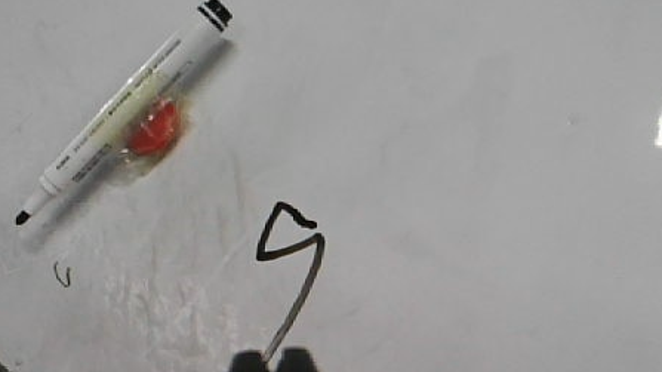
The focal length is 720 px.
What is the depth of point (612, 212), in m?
0.247
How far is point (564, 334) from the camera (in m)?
0.239
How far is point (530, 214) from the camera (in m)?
0.259
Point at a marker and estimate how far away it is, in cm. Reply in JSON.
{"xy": [107, 134], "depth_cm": 33.8}
